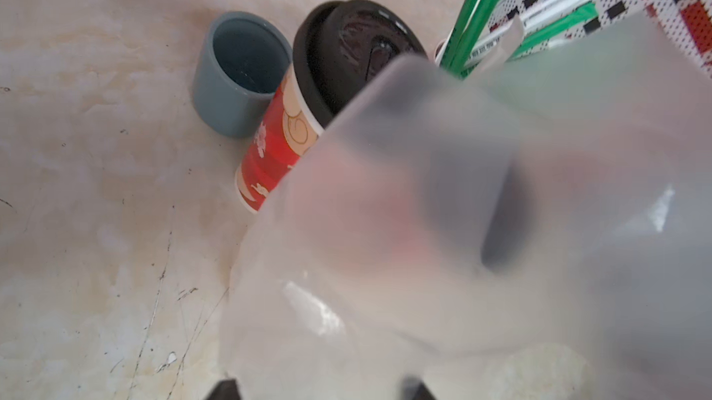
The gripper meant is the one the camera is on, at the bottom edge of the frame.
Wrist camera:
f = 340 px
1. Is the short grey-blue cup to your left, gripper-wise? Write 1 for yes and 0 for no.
1
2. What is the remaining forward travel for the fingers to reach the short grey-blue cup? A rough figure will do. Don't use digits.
Twenty-seven centimetres
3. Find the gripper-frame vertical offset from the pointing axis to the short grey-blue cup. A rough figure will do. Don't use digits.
Up by seven centimetres
